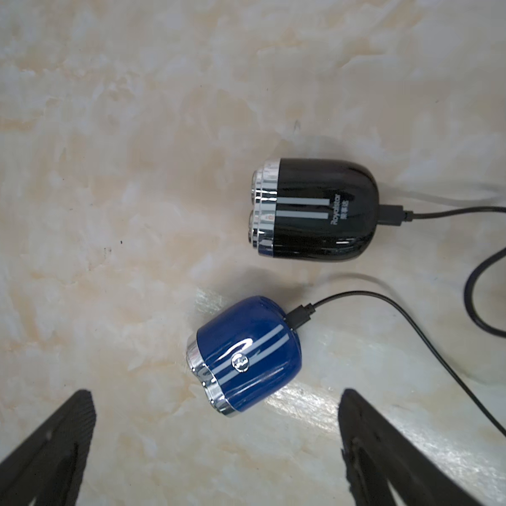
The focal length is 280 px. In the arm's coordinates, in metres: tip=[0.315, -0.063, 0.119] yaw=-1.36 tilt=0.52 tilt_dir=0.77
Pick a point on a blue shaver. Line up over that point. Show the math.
Blue shaver: at (248, 353)
Where the gripper would land: (255, 333)
Offset right in the image: about -0.004 m
Offset up in the image: about -0.011 m
Image right, in the arm's axes = (cos(yaw), sin(yaw)) = (cos(-1.36), sin(-1.36)) = (0.209, -0.978)
Image up, in the arm's axes = (-sin(yaw), cos(yaw)) = (0.978, 0.209)
Move = offset right * image right + offset up * image up = -0.004 * (0.209, -0.978) + (-0.011) * (0.978, 0.209) = (-0.012, 0.002) m
New position = tip + move = (0.315, -0.063) + (-0.012, 0.002) = (0.303, -0.061) m
Distance to move = sqrt((-0.012)^2 + 0.002^2) = 0.012 m
Lined up already (within 0.02 m)? 0.012 < 0.02, so yes
